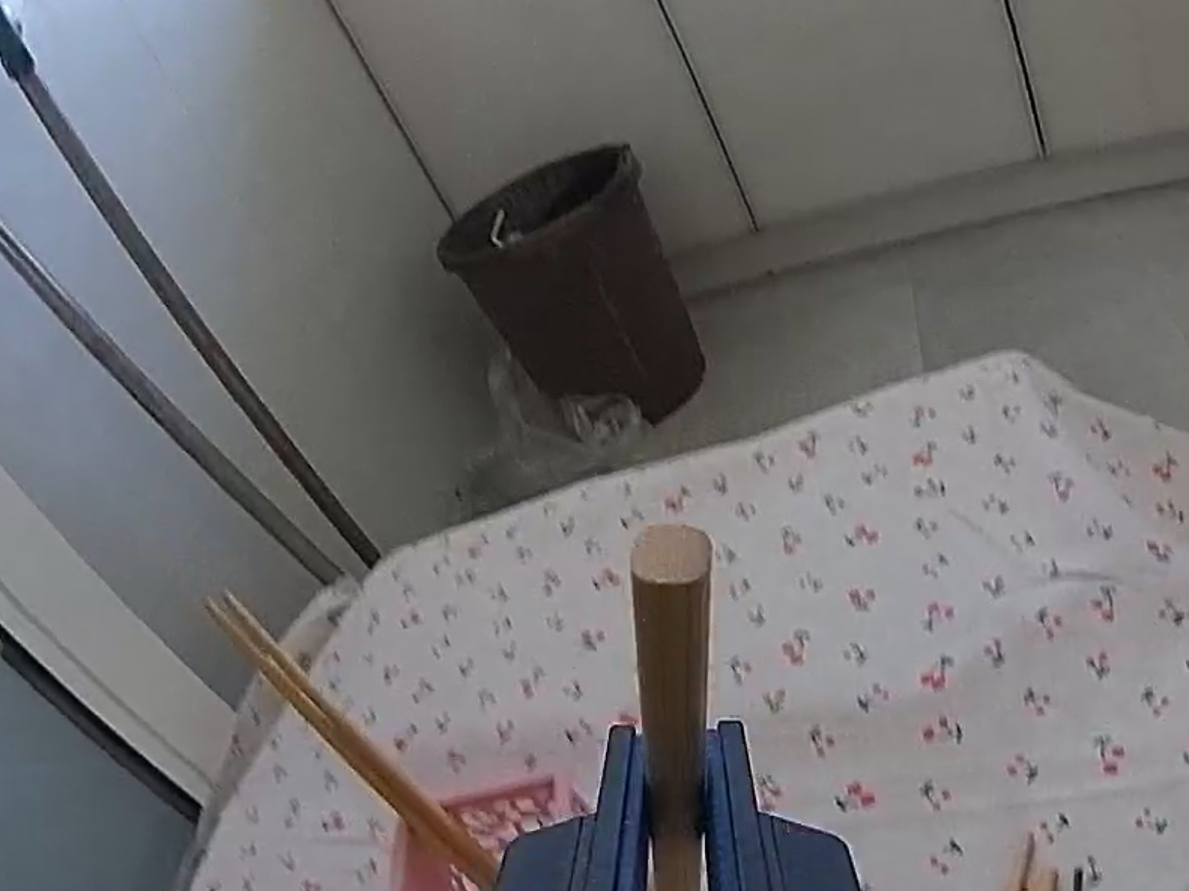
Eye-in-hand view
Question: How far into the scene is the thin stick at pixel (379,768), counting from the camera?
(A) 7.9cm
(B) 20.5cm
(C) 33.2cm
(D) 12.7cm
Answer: (C) 33.2cm

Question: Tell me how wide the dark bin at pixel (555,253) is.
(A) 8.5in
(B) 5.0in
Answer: (A) 8.5in

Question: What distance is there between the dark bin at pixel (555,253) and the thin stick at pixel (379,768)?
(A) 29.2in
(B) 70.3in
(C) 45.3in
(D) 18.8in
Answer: (A) 29.2in

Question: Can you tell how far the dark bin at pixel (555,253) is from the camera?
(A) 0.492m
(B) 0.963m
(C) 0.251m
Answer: (B) 0.963m

